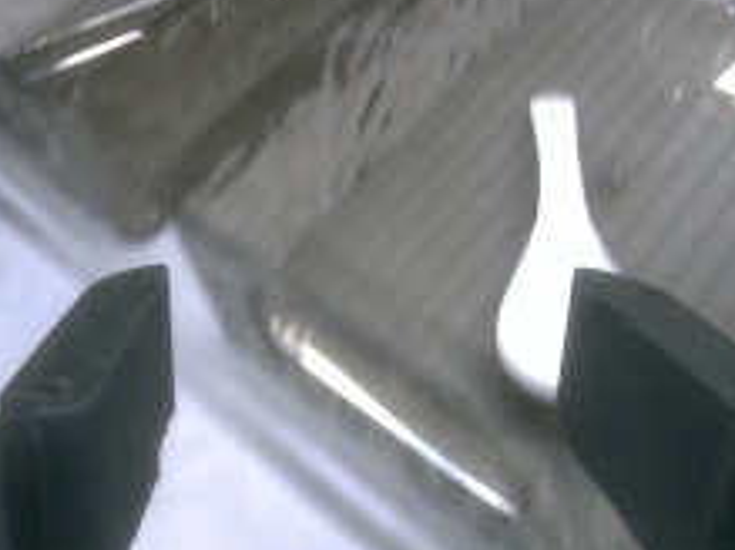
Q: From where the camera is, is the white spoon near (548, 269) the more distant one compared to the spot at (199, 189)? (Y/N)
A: N.
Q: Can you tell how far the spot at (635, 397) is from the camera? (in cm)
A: 9 centimetres.
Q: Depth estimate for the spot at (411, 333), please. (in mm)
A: 241 millimetres.
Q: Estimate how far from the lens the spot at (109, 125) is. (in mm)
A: 226 millimetres.
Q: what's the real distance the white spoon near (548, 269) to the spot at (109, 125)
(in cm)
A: 15 centimetres.
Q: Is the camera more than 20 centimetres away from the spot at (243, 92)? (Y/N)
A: Y.
